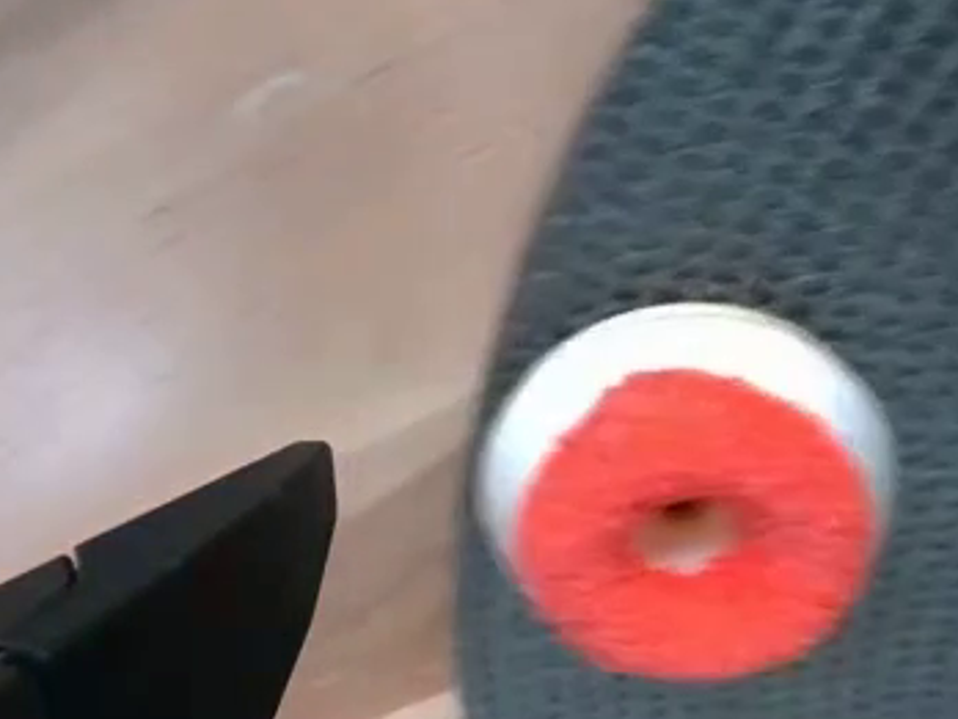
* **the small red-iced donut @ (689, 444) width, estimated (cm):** 4.8
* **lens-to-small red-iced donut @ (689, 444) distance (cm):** 9.5
